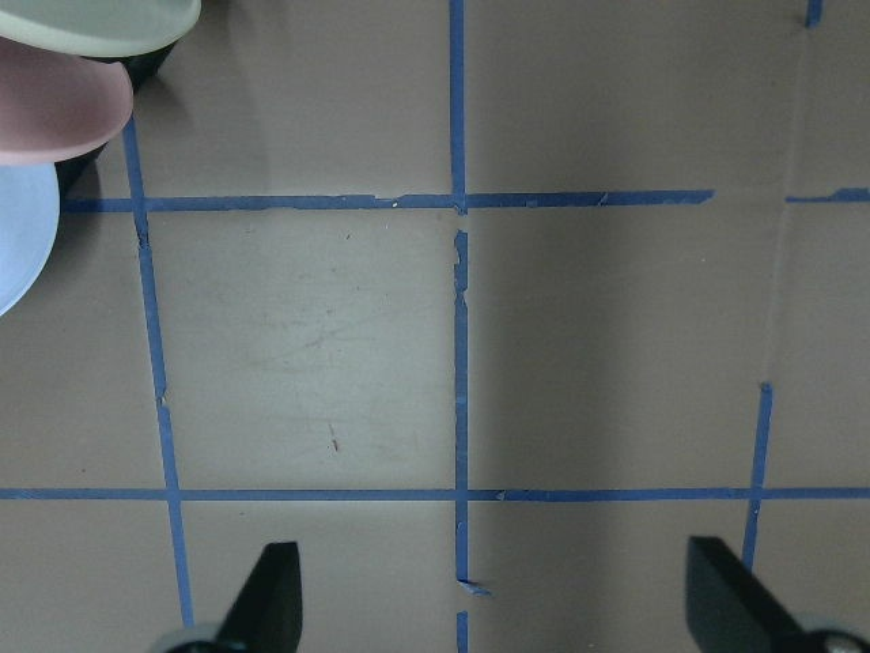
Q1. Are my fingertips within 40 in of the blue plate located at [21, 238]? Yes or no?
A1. Yes.

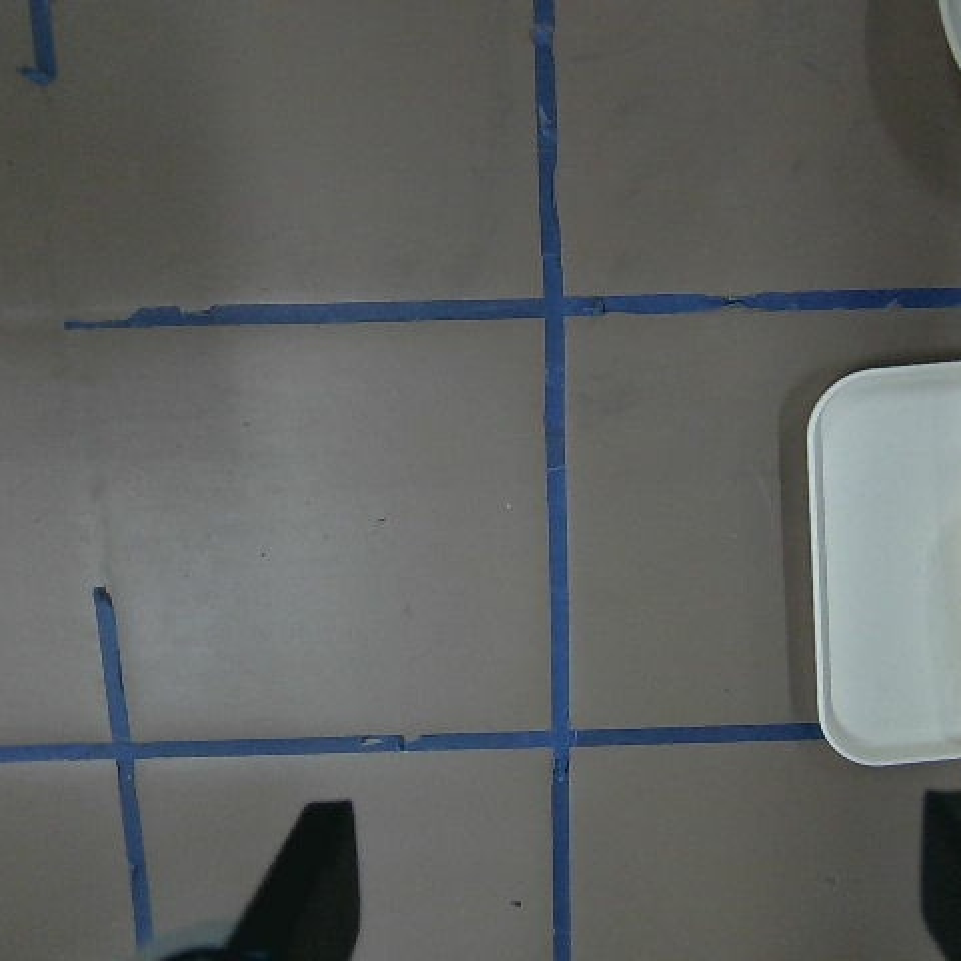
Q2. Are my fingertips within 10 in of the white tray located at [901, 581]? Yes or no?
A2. No.

